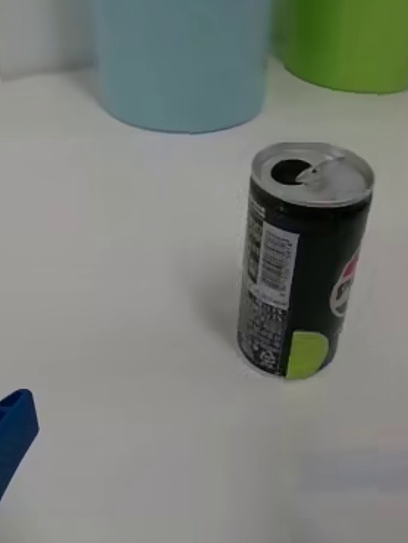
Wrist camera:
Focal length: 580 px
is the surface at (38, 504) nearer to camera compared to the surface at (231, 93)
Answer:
Yes.
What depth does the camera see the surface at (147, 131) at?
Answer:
19.2 in.
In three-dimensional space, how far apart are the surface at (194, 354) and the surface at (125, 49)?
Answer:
10.8 in.
